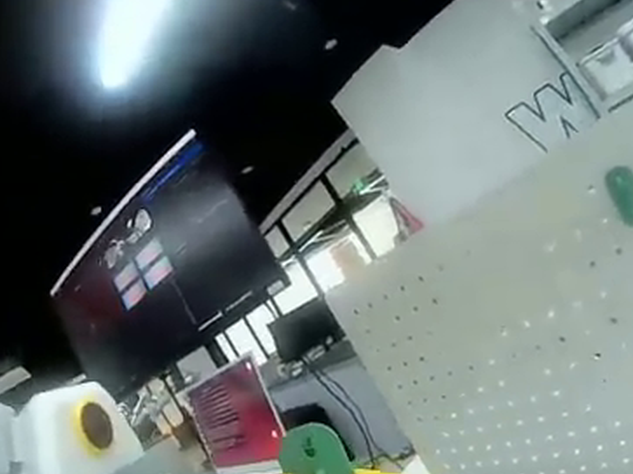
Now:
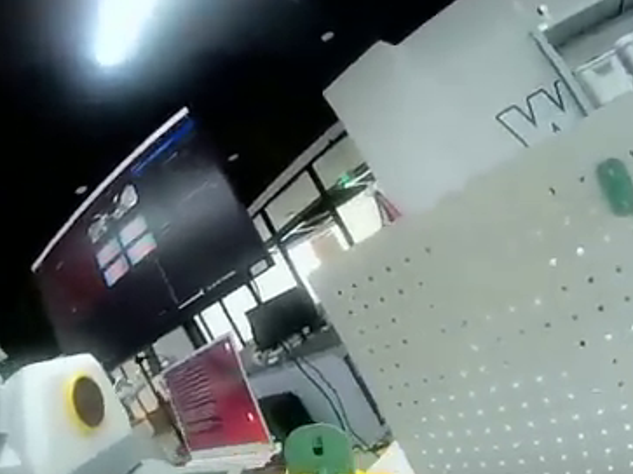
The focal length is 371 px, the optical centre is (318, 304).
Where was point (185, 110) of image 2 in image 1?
[192, 132]
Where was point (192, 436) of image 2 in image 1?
[217, 453]
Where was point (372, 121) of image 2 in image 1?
[381, 127]
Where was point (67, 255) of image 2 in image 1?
[84, 280]
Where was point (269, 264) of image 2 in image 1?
[285, 283]
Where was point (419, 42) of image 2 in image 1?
[422, 44]
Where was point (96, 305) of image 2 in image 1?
[116, 328]
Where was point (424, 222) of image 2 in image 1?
[437, 238]
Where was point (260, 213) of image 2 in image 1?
[277, 224]
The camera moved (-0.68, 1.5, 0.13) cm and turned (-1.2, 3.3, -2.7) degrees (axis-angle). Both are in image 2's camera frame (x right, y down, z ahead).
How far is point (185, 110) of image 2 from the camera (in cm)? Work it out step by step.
Same point in image 1: (192, 132)
Lens distortion: too large to triangulate
Estimated depth ≈ 58.9 cm
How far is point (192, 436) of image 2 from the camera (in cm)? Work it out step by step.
Same point in image 1: (217, 453)
Lens distortion: too large to triangulate
Estimated depth ≈ 85.2 cm
